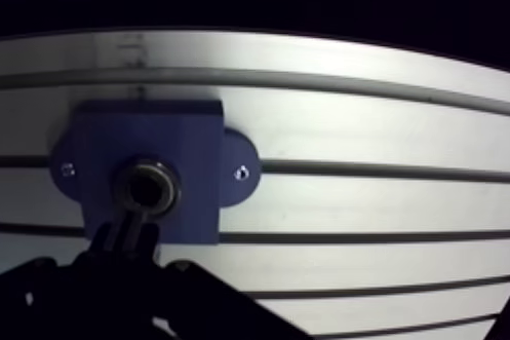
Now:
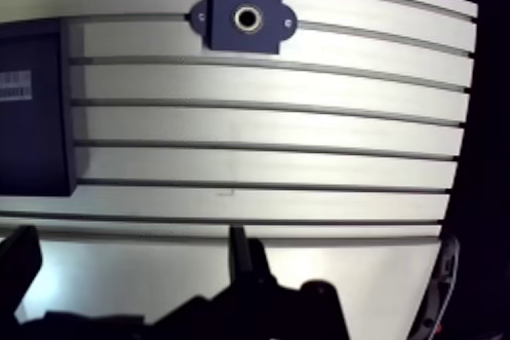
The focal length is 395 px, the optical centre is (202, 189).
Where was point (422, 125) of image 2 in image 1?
[458, 291]
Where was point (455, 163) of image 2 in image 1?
[492, 322]
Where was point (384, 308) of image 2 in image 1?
out of view
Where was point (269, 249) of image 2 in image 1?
out of view
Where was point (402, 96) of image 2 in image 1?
[439, 259]
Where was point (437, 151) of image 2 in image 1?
[468, 315]
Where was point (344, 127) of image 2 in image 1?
[334, 312]
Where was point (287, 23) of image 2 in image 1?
[240, 173]
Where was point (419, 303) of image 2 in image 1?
out of view
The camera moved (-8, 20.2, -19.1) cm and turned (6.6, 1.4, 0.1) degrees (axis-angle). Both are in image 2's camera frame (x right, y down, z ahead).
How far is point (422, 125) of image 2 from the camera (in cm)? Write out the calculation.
Match in image 1: (458, 291)
Lens distortion: too large to triangulate
Depth ≈ 46.0 cm
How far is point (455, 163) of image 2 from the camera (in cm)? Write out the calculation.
Match in image 1: (492, 322)
Lens distortion: too large to triangulate
Depth ≈ 47.9 cm
